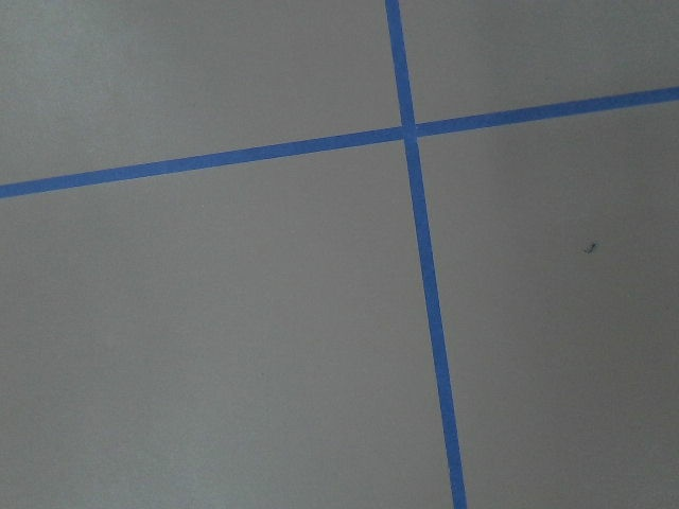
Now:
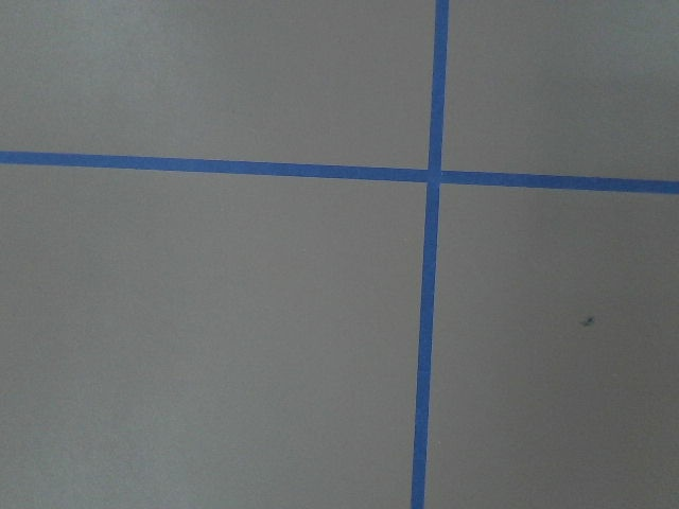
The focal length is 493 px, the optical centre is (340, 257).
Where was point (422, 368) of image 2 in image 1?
[434, 326]
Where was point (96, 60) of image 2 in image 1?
[46, 80]
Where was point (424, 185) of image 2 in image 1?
[401, 142]
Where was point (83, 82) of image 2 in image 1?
[37, 104]
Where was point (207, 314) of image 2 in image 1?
[208, 314]
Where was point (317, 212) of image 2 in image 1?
[299, 190]
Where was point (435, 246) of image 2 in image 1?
[424, 202]
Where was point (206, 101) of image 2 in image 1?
[165, 100]
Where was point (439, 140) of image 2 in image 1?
[408, 94]
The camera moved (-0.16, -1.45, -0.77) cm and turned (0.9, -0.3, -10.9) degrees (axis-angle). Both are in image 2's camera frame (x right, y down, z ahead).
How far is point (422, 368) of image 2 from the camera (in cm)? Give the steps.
Same point in image 1: (434, 326)
Lens distortion: small
With the camera's turn undone = (434, 326) rotated by (-0.9, 0.3, 10.9) degrees = (421, 351)
Shift in y = 351 - 368 = -17 px
Pixels from centre = 351 - 257 = 94 px
Depth = (focal length × move down - pixels from centre × move ahead) / shift = (493 × (-1.45) - 94 × (-0.77)) / (-17) = (-714.85 - (-72.38)) / (-17) = -642.47 / (-17) = 37.8 cm
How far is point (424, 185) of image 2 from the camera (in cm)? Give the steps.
Same point in image 1: (401, 142)
Lens distortion: small
With the camera's turn undone = (401, 142) rotated by (-0.9, 0.3, 10.9) degrees = (423, 164)
Shift in y = 164 - 185 = -21 px
Pixels from centre = 164 - 257 = -93 px
Depth = (focal length × move down - pixels from centre × move ahead) / shift = (493 × (-1.45) - (-93) × (-0.77)) / (-21) = (-714.85 - 71.61) / (-21) = -786.46 / (-21) = 37.5 cm
